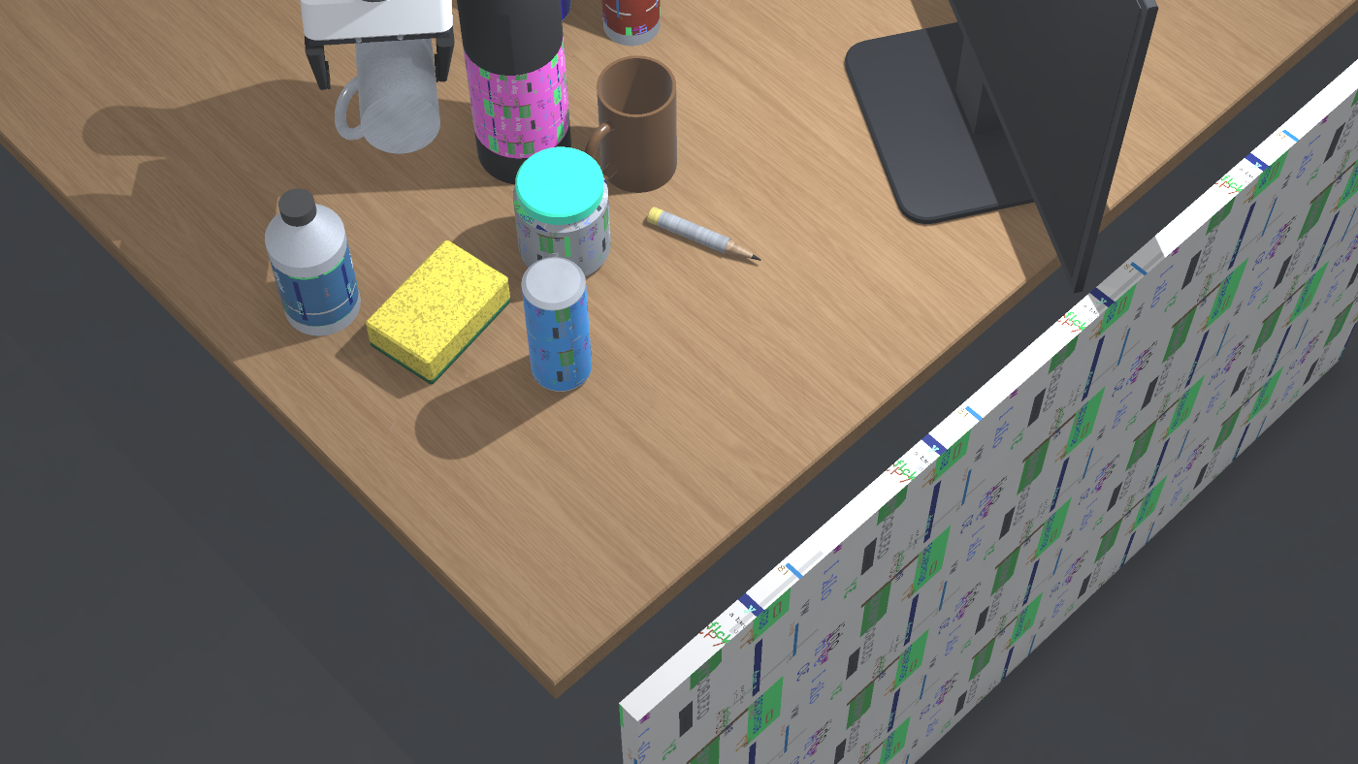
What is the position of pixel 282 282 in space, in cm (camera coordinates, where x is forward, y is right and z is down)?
(185.3, -33.9, -8.5)

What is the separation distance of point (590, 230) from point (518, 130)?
4.82 inches

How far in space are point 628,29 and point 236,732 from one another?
34.94 inches

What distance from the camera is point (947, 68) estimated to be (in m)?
2.055

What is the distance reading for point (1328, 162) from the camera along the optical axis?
1.970 m

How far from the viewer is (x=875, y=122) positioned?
2.021m

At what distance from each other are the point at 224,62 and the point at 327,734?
74.5 cm

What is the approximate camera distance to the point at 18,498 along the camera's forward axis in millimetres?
2512

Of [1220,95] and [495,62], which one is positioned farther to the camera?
[1220,95]

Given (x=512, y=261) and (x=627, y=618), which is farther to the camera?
(x=512, y=261)

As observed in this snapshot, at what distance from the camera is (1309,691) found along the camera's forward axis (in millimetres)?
2374

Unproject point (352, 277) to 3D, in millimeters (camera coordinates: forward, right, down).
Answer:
(1884, -284, -91)

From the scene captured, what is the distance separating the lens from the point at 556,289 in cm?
177.2

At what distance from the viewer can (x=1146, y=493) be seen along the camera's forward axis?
230.3 centimetres

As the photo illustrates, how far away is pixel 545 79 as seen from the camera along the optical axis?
6.188 feet

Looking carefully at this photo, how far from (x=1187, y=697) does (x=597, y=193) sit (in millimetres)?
952

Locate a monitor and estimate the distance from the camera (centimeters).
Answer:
[1038, 98], 177.4 centimeters

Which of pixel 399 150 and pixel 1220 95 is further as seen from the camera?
pixel 1220 95

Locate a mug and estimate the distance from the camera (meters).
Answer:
[393, 96], 1.771 meters
